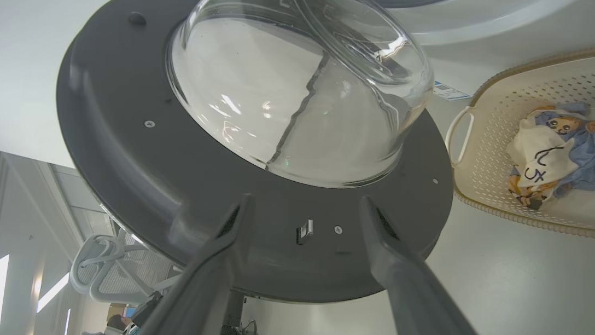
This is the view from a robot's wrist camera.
Point [522, 213] to point [468, 247], how far in centimetres? No need to be exact. Digits only. Answer: 23
Point [478, 259] to point [566, 211], how far in centimetres? No need to be exact. Digits only. Answer: 18
Point [513, 305] to point [546, 85], how far in centimetres? No need to be exact. Digits only. Answer: 36
Depth reading at point [478, 259] in centimetres? No need to be exact. Digits only. Answer: 52
Compared to point [584, 264], how much farther from the lens is point [468, 247] in centimetres? No need to be exact. Digits only. Answer: 18
